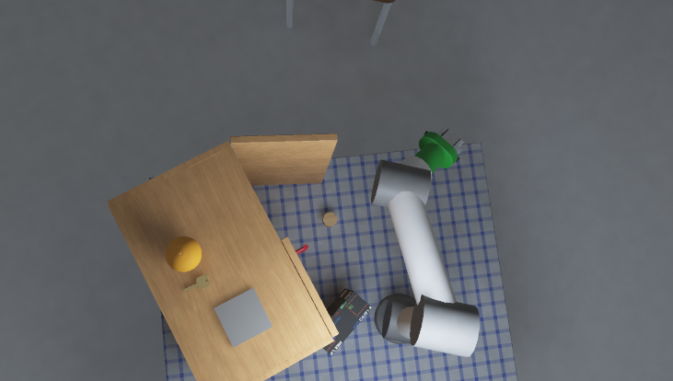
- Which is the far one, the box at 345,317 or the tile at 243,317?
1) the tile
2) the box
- 2) the box
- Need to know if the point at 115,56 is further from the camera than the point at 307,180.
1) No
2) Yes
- 2) Yes
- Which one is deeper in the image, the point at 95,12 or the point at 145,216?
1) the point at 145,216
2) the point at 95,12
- 2) the point at 95,12
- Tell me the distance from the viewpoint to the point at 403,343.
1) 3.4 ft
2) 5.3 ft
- 2) 5.3 ft
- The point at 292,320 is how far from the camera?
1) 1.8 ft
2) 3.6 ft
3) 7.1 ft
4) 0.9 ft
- 2) 3.6 ft
